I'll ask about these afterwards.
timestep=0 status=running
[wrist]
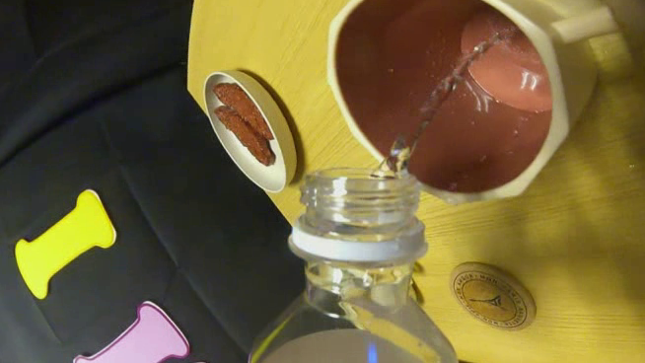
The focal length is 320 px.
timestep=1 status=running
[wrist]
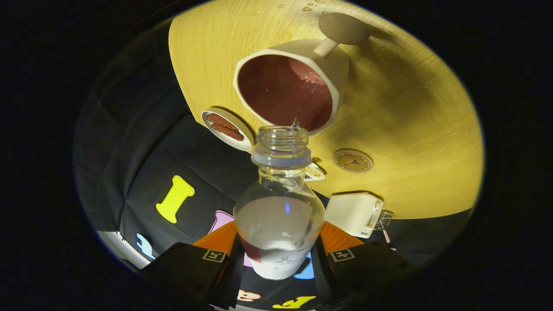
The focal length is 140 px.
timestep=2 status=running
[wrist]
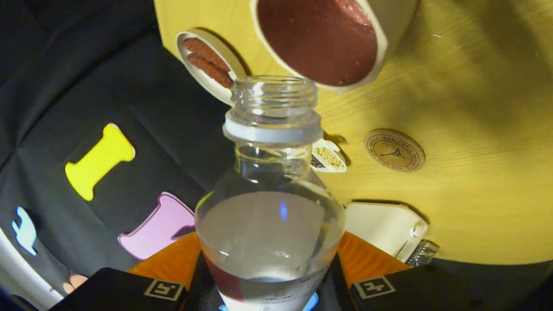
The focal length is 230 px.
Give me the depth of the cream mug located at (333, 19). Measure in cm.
13.9
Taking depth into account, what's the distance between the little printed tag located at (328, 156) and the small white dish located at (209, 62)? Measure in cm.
30.7
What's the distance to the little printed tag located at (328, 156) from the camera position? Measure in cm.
40.7
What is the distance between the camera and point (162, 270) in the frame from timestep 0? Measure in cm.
58.9
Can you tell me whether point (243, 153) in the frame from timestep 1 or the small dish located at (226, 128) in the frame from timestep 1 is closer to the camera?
small dish located at (226, 128) in the frame from timestep 1
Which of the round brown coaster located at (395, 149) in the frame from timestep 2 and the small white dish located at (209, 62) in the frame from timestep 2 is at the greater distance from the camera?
small white dish
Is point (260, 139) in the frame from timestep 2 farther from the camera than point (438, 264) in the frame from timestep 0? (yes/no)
no
